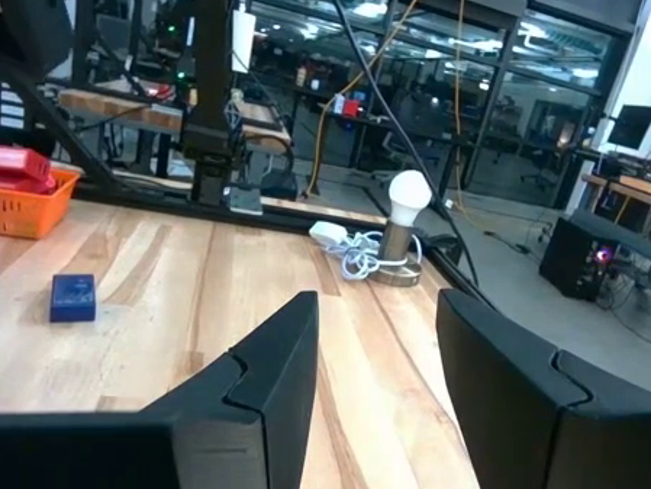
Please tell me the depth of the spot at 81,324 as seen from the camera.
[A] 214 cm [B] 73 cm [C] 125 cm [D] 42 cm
[D] 42 cm
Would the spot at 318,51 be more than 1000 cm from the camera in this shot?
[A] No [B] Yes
[A] No
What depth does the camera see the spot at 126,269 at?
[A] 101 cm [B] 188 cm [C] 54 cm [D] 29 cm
[C] 54 cm
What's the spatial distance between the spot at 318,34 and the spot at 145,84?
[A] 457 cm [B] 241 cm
[B] 241 cm
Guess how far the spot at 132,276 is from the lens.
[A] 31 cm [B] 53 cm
[B] 53 cm
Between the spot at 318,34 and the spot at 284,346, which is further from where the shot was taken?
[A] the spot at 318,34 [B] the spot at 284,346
[A] the spot at 318,34
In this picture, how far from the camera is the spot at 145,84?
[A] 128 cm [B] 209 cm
[B] 209 cm
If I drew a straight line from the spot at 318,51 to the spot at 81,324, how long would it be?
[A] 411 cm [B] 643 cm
[A] 411 cm
